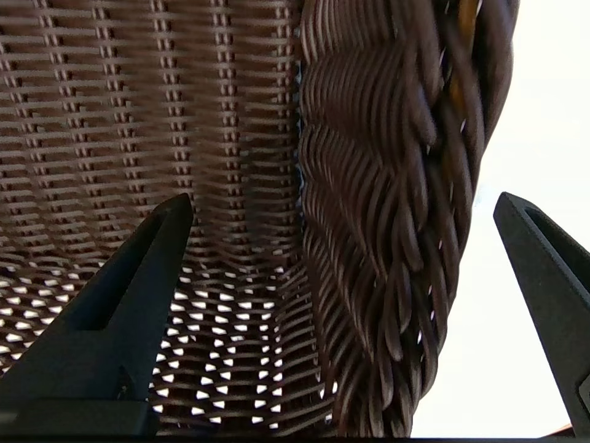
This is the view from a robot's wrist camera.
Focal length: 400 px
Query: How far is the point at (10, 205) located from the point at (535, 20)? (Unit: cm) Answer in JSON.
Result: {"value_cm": 25.3}
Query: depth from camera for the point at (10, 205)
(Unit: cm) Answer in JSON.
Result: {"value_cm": 19.0}
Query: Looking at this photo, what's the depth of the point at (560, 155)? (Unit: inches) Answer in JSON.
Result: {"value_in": 7.5}
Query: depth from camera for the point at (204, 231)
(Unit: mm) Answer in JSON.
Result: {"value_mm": 193}
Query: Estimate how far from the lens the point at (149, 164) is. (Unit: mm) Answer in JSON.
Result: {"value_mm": 185}
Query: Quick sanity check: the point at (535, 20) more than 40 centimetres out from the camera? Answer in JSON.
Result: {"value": false}
